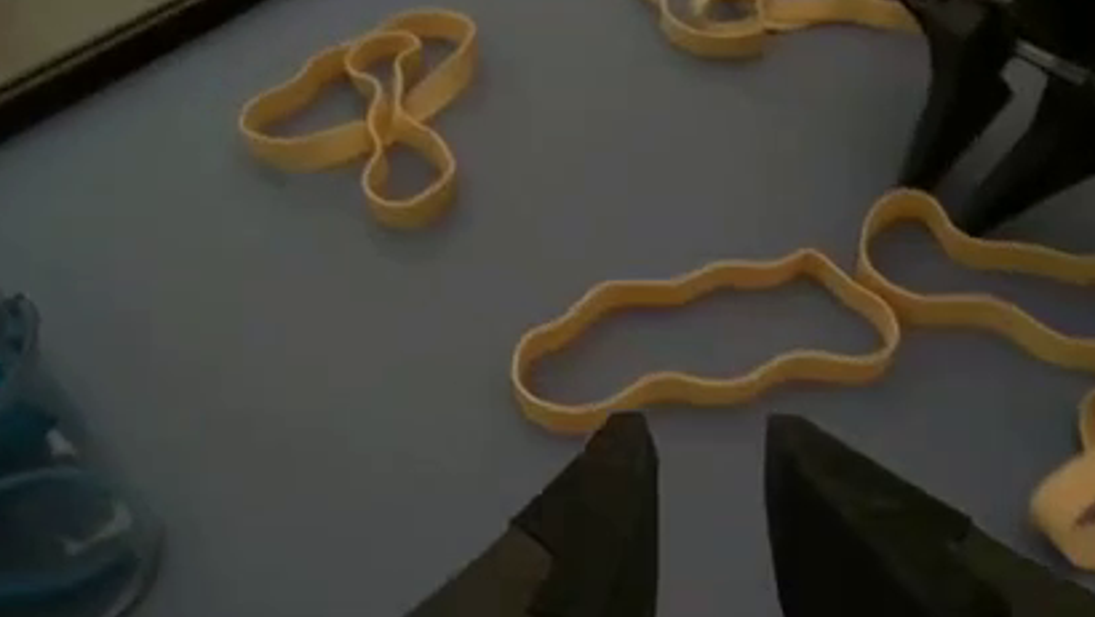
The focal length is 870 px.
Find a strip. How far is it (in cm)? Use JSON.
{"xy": [797, 367], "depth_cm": 33.8}
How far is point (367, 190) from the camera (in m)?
0.39
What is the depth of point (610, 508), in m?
0.08
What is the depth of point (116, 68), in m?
0.48
